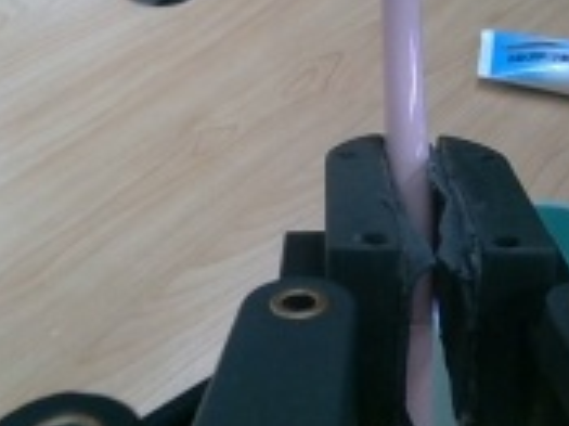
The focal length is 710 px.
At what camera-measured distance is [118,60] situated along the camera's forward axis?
0.43m

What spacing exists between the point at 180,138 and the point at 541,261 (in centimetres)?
31.8

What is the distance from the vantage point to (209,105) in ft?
1.32

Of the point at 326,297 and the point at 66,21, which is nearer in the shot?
the point at 326,297

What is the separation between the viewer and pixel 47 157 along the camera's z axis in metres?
0.37

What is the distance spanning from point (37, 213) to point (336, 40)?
0.22m

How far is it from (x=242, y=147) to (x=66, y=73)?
0.12 m

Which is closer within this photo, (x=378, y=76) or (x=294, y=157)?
(x=294, y=157)

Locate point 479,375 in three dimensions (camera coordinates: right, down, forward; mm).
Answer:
(24, 20, 83)

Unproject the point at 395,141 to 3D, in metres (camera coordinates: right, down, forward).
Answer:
(0.017, -0.011, 0.107)

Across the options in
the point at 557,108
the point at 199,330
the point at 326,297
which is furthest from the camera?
the point at 557,108

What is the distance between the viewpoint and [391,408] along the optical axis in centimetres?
8.5

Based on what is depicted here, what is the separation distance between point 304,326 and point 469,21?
17.82 inches

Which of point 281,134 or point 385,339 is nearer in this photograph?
point 385,339

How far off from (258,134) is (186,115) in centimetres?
4.1

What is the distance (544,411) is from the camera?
0.08 meters

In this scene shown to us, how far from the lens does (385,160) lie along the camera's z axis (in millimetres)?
107

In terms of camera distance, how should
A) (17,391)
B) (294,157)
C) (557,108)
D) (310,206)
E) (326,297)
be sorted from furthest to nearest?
(557,108) > (294,157) > (310,206) > (17,391) > (326,297)

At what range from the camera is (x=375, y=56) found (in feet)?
1.46

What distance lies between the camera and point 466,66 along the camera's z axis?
17.56 inches

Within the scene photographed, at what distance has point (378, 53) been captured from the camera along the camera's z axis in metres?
0.45

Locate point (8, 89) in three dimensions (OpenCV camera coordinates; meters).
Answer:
(-0.148, -0.067, 0.401)
